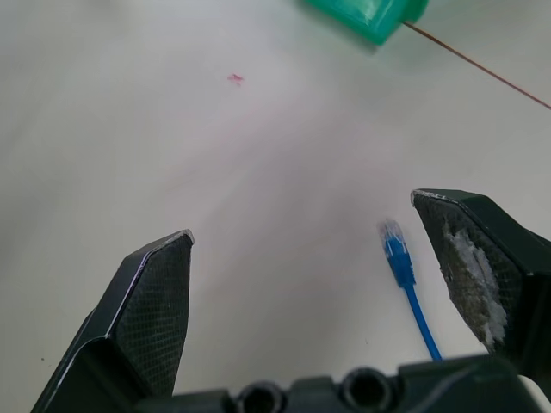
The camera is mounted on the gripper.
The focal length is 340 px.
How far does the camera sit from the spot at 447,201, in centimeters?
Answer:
The spot at 447,201 sits about 7.9 cm away.
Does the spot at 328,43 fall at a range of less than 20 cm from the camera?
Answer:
No.
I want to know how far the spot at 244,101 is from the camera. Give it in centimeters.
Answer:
I'd say 25.4 cm.
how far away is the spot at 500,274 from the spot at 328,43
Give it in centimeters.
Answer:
Close to 25.3 cm.
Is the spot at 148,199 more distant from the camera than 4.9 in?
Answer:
Yes.
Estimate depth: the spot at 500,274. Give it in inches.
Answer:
Roughly 2.5 in from the viewpoint.
